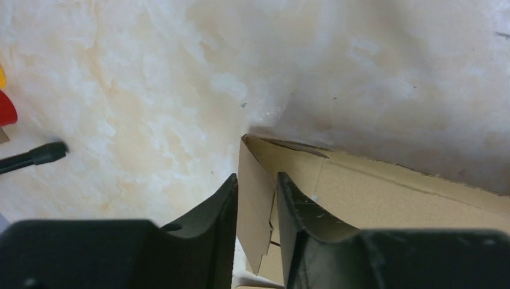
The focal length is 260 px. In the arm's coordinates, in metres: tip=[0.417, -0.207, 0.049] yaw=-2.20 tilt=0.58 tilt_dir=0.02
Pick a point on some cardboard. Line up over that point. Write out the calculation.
Cardboard: pixel (376, 194)
Where the gripper would land: (272, 160)
Error right in the picture ≈ 0.065 m
Error up in the picture ≈ -0.011 m
Picture right, in the arm's axes = (cos(yaw), sin(yaw)) = (cos(-2.20), sin(-2.20)) = (-0.589, -0.808)
Picture up, in the arm's axes = (-sin(yaw), cos(yaw)) = (0.808, -0.589)
Move = error right · picture right + error up · picture up = 0.065 · (-0.589, -0.808) + (-0.011) · (0.808, -0.589) = (-0.047, -0.046) m
Goal = tip + move = (0.417, -0.207) + (-0.047, -0.046) = (0.370, -0.253) m
Distance to move = √((-0.047)² + (-0.046)²) = 0.066 m
Lined up before the move (within 0.02 m)? 0.066 ≥ 0.02, so no
